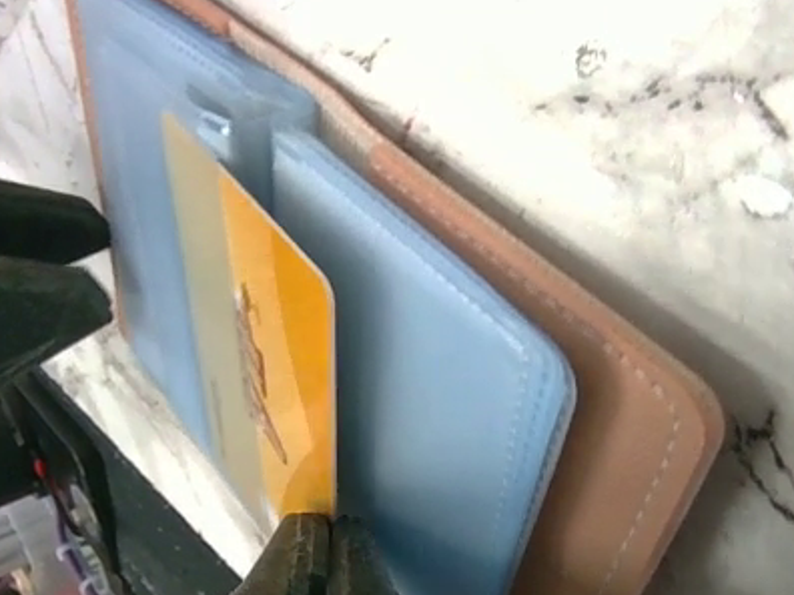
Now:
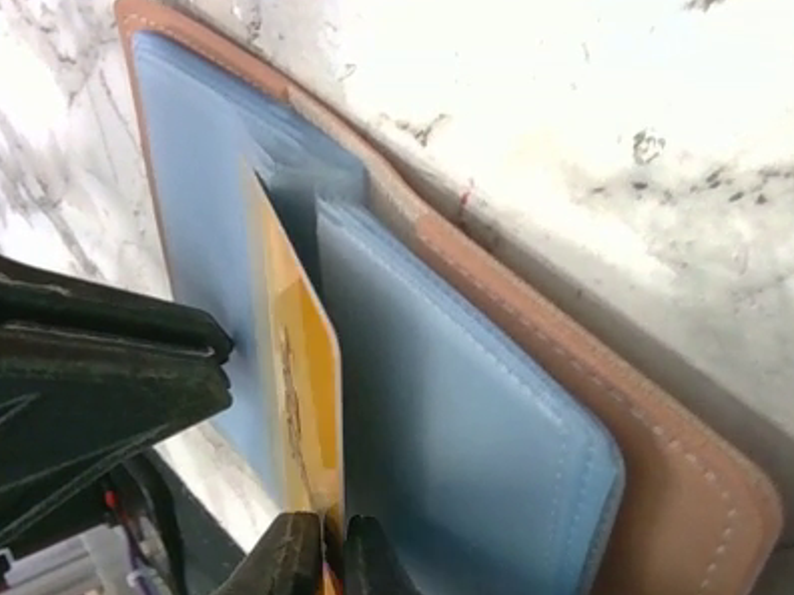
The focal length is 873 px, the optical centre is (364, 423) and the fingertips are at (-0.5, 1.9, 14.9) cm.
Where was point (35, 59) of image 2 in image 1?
out of view
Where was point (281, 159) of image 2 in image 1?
[229, 94]
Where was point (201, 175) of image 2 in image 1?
[143, 114]
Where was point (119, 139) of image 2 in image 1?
[51, 85]
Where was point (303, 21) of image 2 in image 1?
out of view
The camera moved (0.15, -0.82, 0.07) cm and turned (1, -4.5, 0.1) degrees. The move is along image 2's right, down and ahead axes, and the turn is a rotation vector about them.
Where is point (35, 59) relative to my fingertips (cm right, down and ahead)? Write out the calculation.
Same point in image 1: out of view, so can't triangulate
Estimated depth ≈ 28.6 cm
Right of the camera ≈ -10.9 cm
Down from the camera ≈ -12.1 cm
Offset = (right, down, depth) − fingertips = (-10.9, -12.1, 28.6) − (-0.5, 1.9, 14.9) = (-10.4, -14.0, 13.7) cm
Between the fingers? no
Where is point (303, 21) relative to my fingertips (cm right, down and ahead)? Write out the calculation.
Same point in image 1: out of view, so can't triangulate
Estimated depth ≈ 13.3 cm
Right of the camera = (x − centre x) × depth ÷ focal length = (303 − 364) × 13.3 ÷ 873 = -0.9 cm
Down from the camera = (y − centre y) × depth ÷ focal length = (21 − 423) × 13.3 ÷ 873 = -6.1 cm
Offset = (right, down, depth) − fingertips = (-0.9, -6.1, 13.3) − (-0.5, 1.9, 14.9) = (-0.4, -8.0, -1.6) cm
Between the fingers? no
